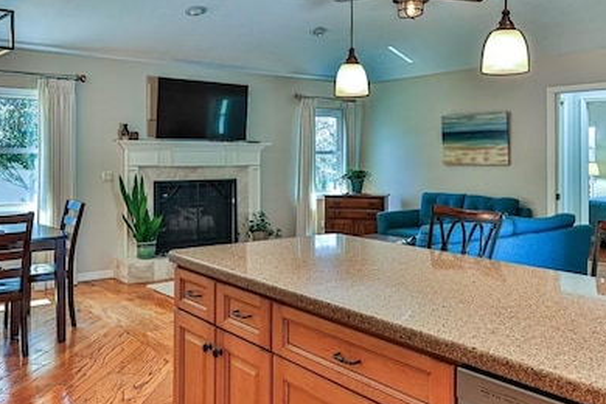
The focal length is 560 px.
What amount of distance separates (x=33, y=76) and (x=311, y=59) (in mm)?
3237

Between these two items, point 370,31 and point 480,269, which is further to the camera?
point 370,31

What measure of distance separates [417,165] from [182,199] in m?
3.13

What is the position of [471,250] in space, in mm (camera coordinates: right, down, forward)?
(1290, 365, 4348)

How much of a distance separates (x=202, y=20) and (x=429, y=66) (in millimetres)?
2999

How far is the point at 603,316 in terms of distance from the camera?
1454 mm

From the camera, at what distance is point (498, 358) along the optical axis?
1160 millimetres

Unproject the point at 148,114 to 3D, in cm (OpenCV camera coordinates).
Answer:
(-178, -102, 630)

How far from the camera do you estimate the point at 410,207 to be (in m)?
7.54

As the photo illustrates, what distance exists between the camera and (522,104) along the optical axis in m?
6.37

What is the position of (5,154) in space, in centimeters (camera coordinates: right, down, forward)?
(-297, -48, 548)

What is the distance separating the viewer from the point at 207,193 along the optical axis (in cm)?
682

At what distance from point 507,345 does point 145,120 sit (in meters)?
5.68

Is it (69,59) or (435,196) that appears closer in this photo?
(69,59)

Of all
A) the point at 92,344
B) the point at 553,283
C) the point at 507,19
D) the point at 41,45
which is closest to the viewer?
the point at 553,283

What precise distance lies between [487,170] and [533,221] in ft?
7.95

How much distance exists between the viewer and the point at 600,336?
1295 millimetres

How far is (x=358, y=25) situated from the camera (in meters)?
5.93

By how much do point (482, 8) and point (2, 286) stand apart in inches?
183

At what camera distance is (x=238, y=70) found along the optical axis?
6946 millimetres

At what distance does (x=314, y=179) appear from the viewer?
774 cm

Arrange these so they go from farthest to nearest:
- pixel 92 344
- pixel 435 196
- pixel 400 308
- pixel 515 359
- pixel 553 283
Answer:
pixel 435 196
pixel 92 344
pixel 553 283
pixel 400 308
pixel 515 359

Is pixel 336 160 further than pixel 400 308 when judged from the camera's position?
Yes
